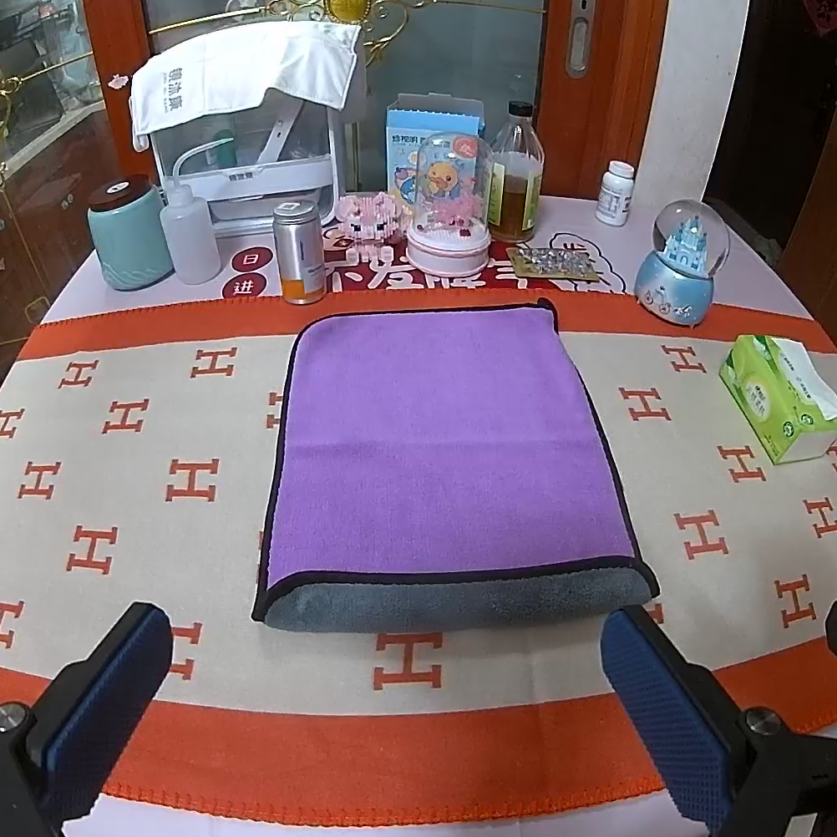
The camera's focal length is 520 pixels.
Q: Would the claim 'the tissue pack at (771, 377) sits to the left of the snow globe at (447, 234) from the camera's view' be a mistake?
A: Yes
Q: Is a small leftward camera yaw a good way to centre the jar at (618, 181)?
A: No
Q: Using only one horizontal arrow key, which one, right or left, walks a crosshair from the snow globe at (447, 234) onto the tissue pack at (771, 377)?
A: Right
Q: If this photo were flipped upside down, would the tissue pack at (771, 377) appear above the jar at (618, 181)?
A: Yes
